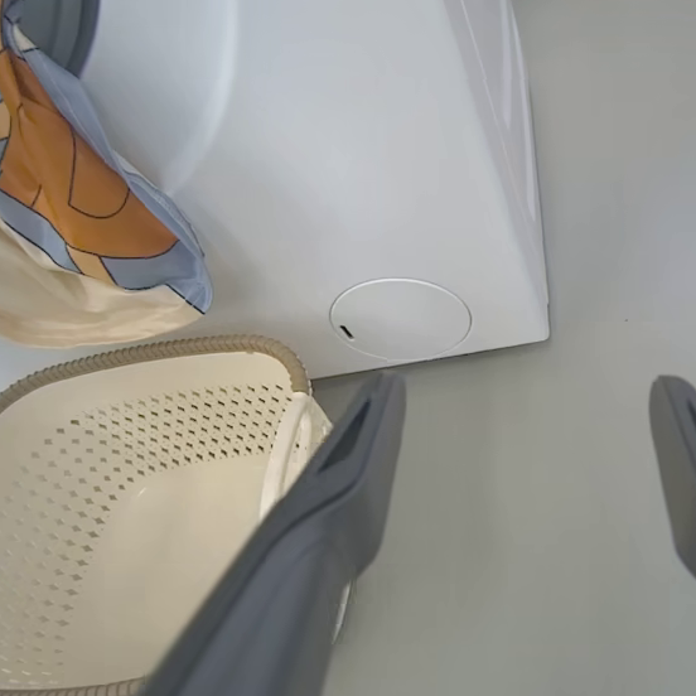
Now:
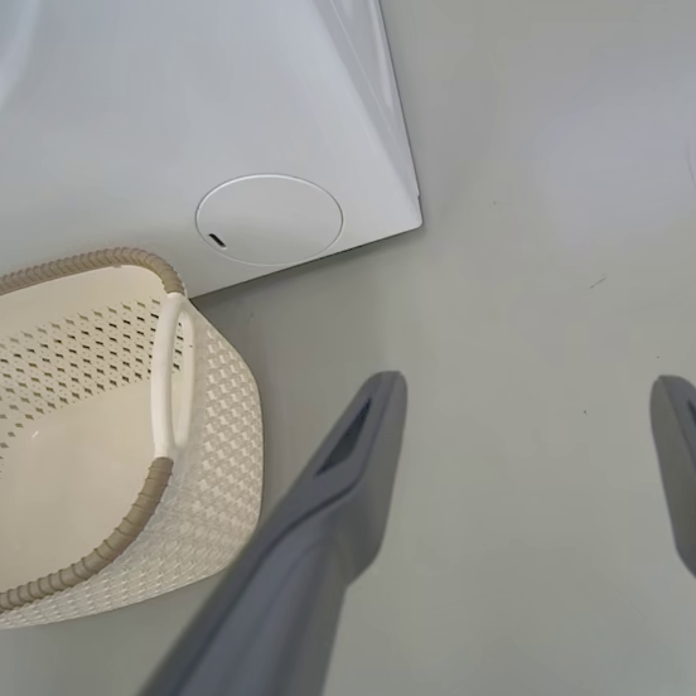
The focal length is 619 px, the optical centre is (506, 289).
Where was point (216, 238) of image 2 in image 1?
[346, 330]
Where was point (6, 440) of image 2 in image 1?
[116, 493]
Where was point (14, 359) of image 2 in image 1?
[138, 419]
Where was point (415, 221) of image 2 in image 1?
[543, 331]
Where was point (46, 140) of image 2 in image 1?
[205, 226]
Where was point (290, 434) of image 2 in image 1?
[385, 545]
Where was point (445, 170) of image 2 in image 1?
[578, 281]
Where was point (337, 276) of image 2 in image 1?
[454, 378]
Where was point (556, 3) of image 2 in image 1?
out of view
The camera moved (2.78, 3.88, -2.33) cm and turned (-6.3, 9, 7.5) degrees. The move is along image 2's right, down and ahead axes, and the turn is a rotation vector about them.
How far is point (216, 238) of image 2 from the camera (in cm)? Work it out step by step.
In image 1: (346, 330)
Lens distortion: small
Without the rotation = (346, 330) rotated by (6.3, -9, -7.5) degrees = (241, 290)
Parallax in y = 290 - 238 = 52 px
Pixels from centre = 290 - 289 = 1 px
Depth = (focal length * move down - pixels from centre * move ahead) / parallax = (619 * 3.88 - 1 * (-2.33)) / 52 = (2401.72 - (-2.33)) / 52 = 2404.05 / 52 = 46.2 cm
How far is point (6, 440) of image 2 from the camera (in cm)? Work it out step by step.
In image 1: (116, 493)
Lens distortion: too large to triangulate
Estimated depth: about 49.6 cm
